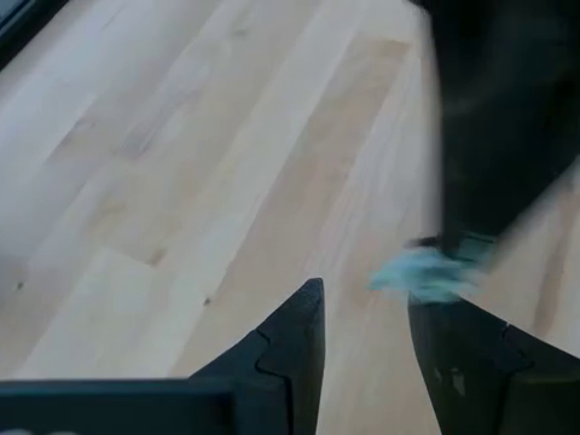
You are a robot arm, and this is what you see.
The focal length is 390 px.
Q1. Is the surface at (521,254) in excess of 5 inches from the lens?
A1. Yes.

Q2. Is the surface at (175,110) in excess of 30 inches from the lens?
A2. No.

Q3. Is the surface at (13,88) in excess of 6 inches from the lens?
A3. Yes.

Q4. Is the surface at (10,352) in excess of 20 inches from the lens?
A4. No.

Q5. Is the surface at (516,40) in excess of 1.5 inches from the lens?
A5. Yes.

